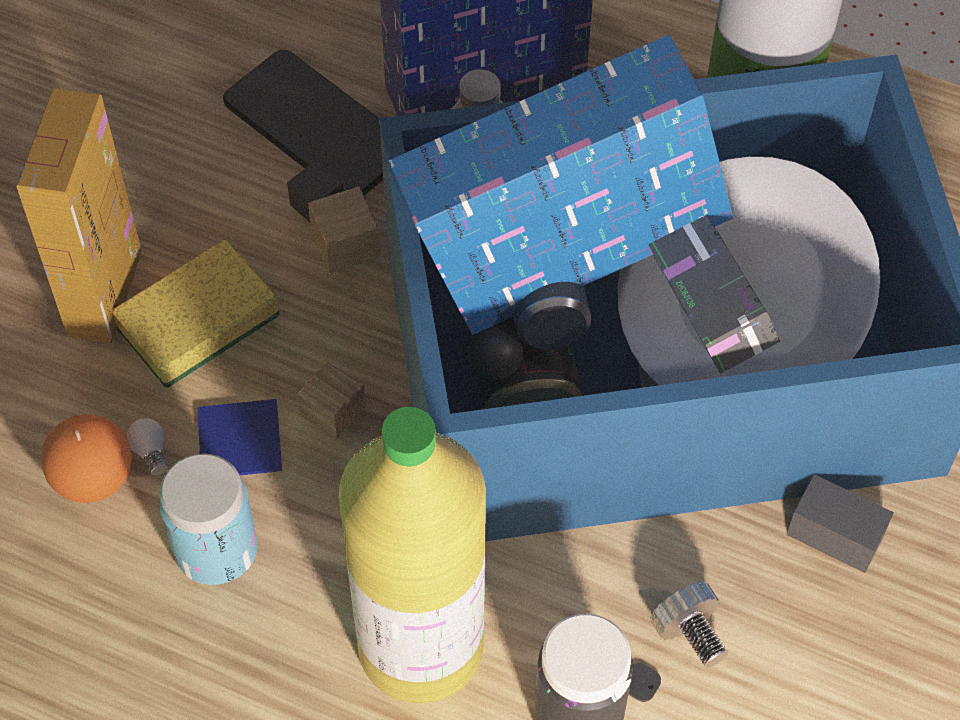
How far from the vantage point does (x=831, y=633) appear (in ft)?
4.49

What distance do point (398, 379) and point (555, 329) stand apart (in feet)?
0.54

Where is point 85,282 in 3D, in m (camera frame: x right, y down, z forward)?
(-0.287, -0.056, 1.416)

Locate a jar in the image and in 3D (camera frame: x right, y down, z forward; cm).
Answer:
(208, 519), at (-18.2, 10.7, 130.5)

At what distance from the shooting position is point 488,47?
1.52 m

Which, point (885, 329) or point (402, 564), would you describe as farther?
point (885, 329)

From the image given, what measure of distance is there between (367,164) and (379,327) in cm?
15.0

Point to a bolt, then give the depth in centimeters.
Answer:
(691,621), 133.8 centimeters

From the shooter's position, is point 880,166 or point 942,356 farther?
point 880,166

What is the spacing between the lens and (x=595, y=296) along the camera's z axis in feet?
4.95

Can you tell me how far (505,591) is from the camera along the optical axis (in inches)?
54.49

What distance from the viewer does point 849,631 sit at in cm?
137.0

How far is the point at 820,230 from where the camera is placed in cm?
138.9

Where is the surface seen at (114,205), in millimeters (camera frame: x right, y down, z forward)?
(-270, -114, 1437)

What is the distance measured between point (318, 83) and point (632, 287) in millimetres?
355

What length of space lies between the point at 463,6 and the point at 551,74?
133 mm

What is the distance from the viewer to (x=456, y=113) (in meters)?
1.39

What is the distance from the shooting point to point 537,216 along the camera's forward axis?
127.9 cm

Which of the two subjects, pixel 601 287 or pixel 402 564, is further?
pixel 601 287
